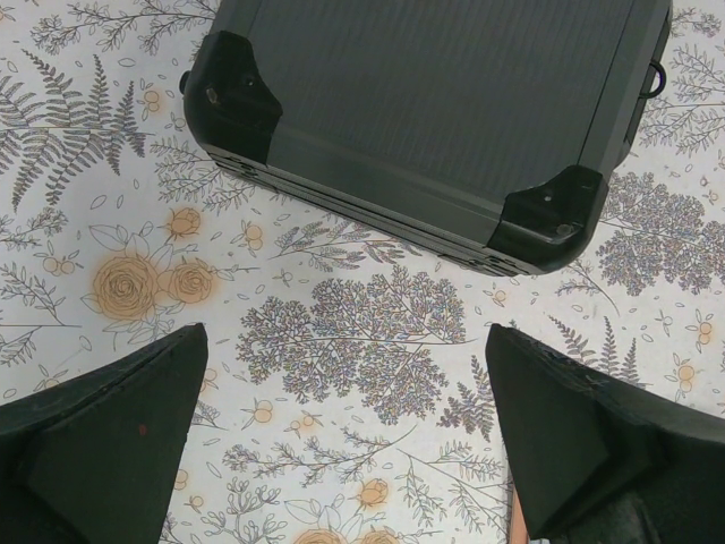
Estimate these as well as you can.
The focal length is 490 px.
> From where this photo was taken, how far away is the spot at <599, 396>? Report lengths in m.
roughly 0.089 m
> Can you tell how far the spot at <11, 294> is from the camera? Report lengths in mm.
roughly 302 mm
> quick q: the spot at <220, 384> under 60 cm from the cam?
yes
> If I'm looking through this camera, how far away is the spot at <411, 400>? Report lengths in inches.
roughly 13.1 in
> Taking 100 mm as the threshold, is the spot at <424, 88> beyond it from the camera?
yes
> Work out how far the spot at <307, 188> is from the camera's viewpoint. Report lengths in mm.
roughly 263 mm
